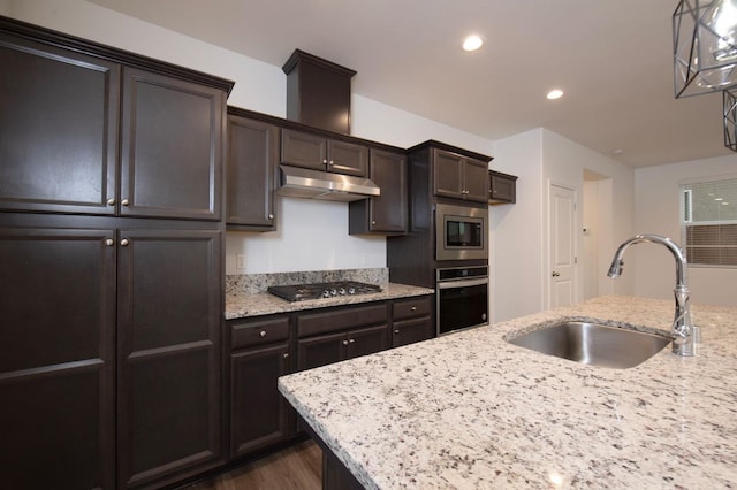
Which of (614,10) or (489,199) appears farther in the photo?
(489,199)

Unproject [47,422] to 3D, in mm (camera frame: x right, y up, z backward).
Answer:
(-1368, -759, -1296)

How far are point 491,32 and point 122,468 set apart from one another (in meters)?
3.25

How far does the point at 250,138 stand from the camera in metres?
2.02

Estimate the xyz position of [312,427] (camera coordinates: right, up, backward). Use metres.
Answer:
(-0.12, -0.38, -0.63)

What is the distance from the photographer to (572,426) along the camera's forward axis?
0.58 meters

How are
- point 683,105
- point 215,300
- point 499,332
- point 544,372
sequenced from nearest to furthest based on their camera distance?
point 544,372 → point 499,332 → point 215,300 → point 683,105

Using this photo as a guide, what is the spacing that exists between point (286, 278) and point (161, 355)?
42.2 inches

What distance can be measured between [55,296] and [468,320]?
9.41ft

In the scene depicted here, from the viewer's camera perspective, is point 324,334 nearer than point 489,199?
Yes

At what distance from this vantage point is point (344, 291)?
87.5 inches

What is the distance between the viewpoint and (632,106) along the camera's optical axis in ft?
10.3

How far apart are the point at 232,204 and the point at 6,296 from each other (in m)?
1.05

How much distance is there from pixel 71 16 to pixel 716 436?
10.4ft

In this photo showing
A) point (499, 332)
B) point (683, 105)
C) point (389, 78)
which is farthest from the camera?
point (683, 105)

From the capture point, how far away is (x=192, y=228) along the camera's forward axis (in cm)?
162

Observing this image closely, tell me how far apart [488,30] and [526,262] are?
2.57m

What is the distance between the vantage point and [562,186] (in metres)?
3.82

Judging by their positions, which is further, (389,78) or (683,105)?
(683,105)

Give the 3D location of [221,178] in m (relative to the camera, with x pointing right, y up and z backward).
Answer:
(-0.82, 0.37, -1.70)

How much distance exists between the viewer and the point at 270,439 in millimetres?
1819

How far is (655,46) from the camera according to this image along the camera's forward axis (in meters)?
2.20

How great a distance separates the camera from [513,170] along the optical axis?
3885 mm
